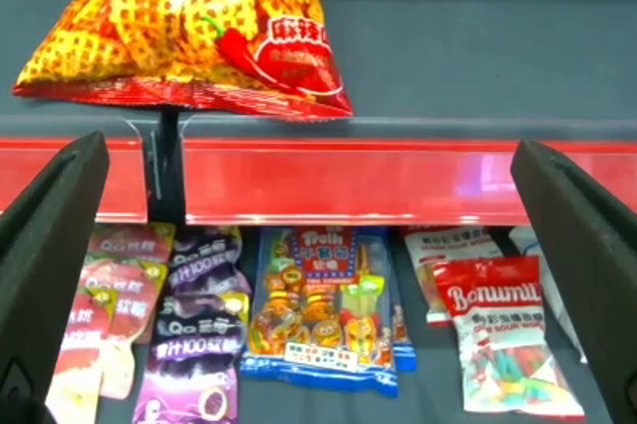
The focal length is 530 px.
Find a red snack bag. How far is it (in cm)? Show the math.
Position in the image: (490, 290)
Opposite edges: (489, 260), (524, 411)
Span in the image = √((524 − 489)² + (411 − 260)²) = 155 px
True span ≈ 17.3 cm
Distance from the camera = focal length × true span / span in the image = 530 × 17.3 / 155 = 59.2 cm
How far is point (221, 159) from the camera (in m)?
0.225
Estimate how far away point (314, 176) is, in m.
0.229
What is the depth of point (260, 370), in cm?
57.1
